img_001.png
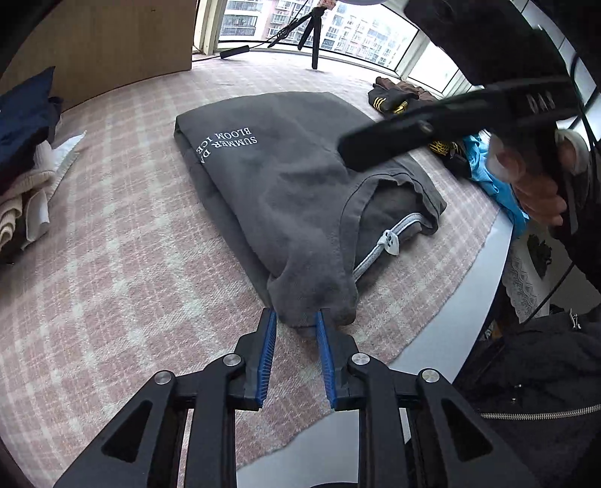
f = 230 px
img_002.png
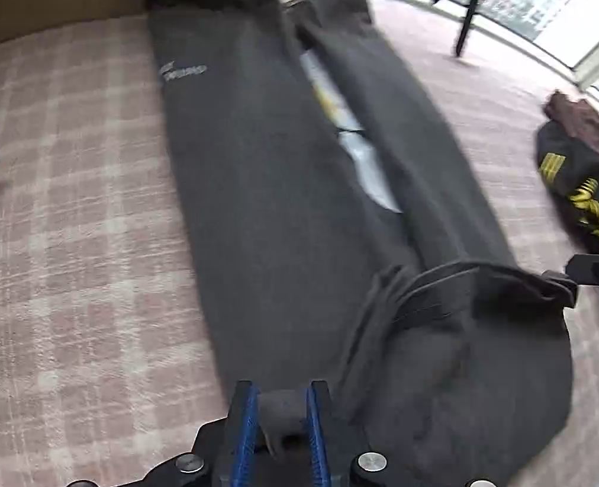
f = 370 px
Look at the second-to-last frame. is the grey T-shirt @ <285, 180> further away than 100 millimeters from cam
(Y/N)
Y.
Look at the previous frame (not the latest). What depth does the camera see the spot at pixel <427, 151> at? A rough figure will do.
383 millimeters.
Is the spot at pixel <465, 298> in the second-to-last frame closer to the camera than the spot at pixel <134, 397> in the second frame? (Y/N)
N.
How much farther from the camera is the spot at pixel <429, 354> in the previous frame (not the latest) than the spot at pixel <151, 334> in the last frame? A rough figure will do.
28 millimeters.
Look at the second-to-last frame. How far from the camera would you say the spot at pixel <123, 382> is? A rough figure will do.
111 millimeters.
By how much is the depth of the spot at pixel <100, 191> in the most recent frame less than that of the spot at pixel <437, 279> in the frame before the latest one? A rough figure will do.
48 millimeters.
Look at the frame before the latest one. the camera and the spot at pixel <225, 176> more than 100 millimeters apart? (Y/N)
Y.
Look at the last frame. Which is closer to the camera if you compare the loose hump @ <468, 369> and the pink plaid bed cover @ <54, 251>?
The pink plaid bed cover.
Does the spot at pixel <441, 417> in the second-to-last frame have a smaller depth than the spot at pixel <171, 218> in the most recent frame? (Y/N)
Y.
